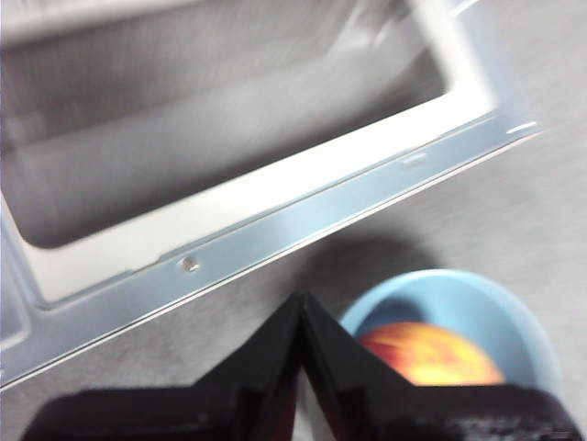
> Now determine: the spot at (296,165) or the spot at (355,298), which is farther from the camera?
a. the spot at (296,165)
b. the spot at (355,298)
b. the spot at (355,298)
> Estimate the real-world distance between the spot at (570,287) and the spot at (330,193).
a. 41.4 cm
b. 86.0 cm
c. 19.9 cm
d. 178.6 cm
c. 19.9 cm
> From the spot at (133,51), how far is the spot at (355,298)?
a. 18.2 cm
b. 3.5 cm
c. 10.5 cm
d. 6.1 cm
a. 18.2 cm
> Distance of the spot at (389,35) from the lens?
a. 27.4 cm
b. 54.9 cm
a. 27.4 cm
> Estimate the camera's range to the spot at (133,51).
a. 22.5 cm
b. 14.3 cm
a. 22.5 cm
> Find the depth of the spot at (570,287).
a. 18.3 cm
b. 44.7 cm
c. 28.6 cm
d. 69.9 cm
c. 28.6 cm
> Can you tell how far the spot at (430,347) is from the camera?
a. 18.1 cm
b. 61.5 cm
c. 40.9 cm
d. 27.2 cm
a. 18.1 cm
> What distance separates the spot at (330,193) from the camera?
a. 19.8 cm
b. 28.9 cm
a. 19.8 cm
